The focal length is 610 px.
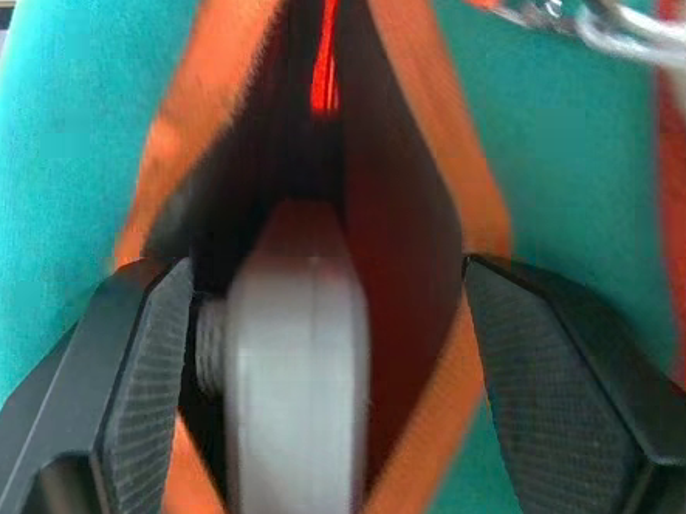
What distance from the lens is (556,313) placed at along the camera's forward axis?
0.079 m

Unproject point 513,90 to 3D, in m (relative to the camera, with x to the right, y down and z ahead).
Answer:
(0.024, -0.024, 0.087)

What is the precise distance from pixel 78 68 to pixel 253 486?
2.74 inches

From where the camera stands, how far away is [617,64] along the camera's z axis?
0.082 metres

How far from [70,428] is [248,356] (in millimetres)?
39

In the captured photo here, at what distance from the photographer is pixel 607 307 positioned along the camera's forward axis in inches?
3.19

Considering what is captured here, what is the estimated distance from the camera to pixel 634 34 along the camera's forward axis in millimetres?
78

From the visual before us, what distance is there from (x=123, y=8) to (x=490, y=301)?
0.219 feet

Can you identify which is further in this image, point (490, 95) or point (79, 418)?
point (490, 95)

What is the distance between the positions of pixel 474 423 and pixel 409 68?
5.4cm

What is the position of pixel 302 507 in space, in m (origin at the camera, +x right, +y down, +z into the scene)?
(-0.007, 0.040, 0.098)

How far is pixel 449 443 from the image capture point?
9.5 centimetres

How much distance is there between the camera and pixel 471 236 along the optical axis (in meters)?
0.100

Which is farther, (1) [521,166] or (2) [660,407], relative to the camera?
(1) [521,166]

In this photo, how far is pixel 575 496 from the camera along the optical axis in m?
0.071

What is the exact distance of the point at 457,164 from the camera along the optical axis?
96 mm

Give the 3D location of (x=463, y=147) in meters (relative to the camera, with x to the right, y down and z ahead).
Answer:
(0.018, -0.017, 0.094)

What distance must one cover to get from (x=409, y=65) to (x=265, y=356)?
0.049m

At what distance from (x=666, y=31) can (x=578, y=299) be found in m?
0.034

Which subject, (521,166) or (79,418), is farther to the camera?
(521,166)

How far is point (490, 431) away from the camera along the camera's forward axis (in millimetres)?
96
